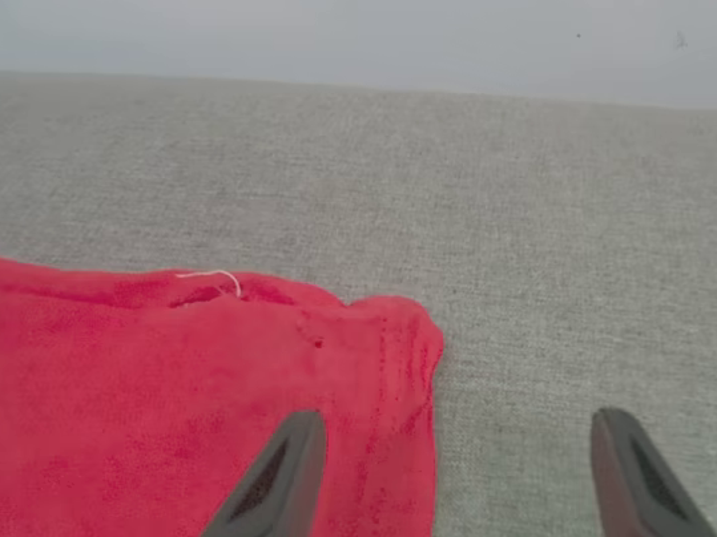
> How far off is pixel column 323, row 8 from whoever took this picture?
45.0 centimeters
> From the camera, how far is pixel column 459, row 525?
15.3 centimeters
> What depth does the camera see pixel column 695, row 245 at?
21.4 centimeters
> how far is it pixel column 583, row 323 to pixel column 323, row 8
33.1 centimeters
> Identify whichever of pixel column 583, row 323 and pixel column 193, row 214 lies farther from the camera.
Pixel column 193, row 214
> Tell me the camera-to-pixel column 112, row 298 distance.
20.7 centimeters
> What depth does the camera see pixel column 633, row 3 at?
40.9 centimeters
